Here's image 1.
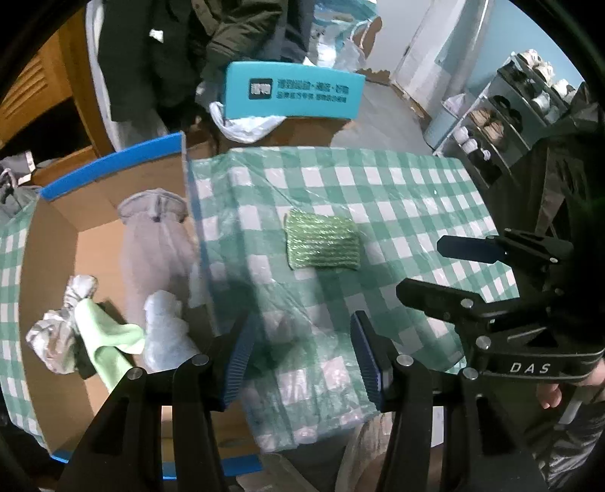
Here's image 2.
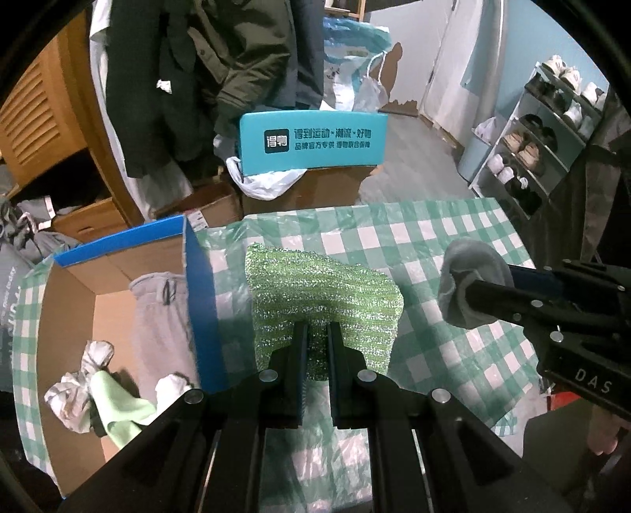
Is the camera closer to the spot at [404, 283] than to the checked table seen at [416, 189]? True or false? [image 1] true
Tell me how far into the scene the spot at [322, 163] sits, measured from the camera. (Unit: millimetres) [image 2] 514 mm
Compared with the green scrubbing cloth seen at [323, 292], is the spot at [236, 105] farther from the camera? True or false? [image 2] true
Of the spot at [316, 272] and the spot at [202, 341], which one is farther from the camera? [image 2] the spot at [202, 341]
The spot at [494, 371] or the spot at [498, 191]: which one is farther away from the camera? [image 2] the spot at [498, 191]
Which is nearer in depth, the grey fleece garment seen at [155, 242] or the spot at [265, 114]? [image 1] the grey fleece garment seen at [155, 242]
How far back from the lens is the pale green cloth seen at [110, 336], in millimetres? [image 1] 152 mm
